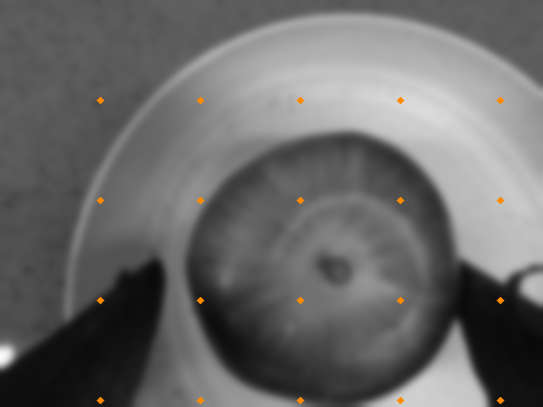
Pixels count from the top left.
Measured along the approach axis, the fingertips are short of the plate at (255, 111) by 72 mm.
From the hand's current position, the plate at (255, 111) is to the left.
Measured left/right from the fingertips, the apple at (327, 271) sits 3 mm right.
